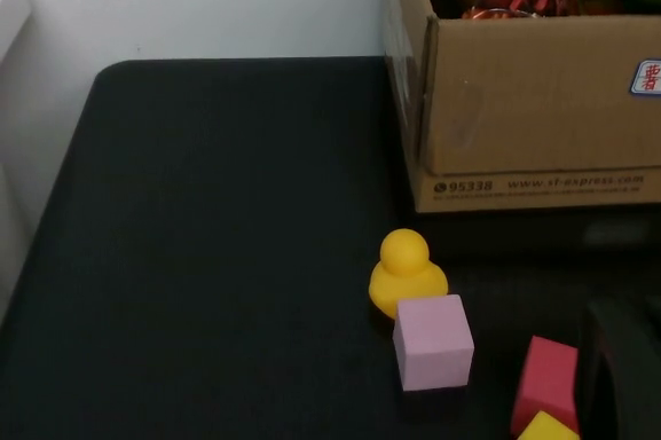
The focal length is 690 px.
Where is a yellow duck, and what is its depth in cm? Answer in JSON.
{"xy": [406, 274], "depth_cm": 40.4}
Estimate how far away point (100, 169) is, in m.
0.511
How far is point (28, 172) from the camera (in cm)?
69.6
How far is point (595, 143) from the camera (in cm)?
44.1
